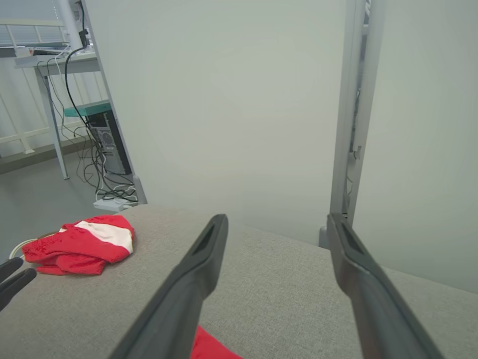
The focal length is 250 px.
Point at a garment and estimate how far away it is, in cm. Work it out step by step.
Pixel: (91, 243)
Opposite edges: (31, 262), (132, 236)
Size in pixels = sqrt((132 - 31)^2 + (262 - 236)^2) = 104 px
True size: about 17.8 cm
Depth = focal length * true size / size in pixels = 250 * 17.8 / 104 = 42.8 cm
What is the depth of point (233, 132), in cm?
78.7
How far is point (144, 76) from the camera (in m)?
0.874
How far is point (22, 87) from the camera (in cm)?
177.1
